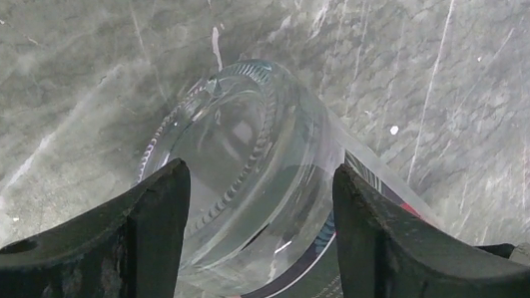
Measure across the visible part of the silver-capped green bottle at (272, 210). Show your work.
Actual size: about 8.5 cm
Opposite edges: (203, 288), (346, 129)
Size in the image = sqrt((346 - 203)^2 + (288 - 129)^2) = 214 px
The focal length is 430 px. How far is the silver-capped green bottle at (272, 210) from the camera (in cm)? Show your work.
Distance = focal length * actual size / size in the image = 430 * 8.5 / 214 = 17.1 cm
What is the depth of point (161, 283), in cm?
11.2
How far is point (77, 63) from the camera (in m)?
0.180
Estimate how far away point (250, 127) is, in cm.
16.9
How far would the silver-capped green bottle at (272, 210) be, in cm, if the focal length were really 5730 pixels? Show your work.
Distance = focal length * actual size / size in the image = 5730 * 8.5 / 214 = 227.6 cm
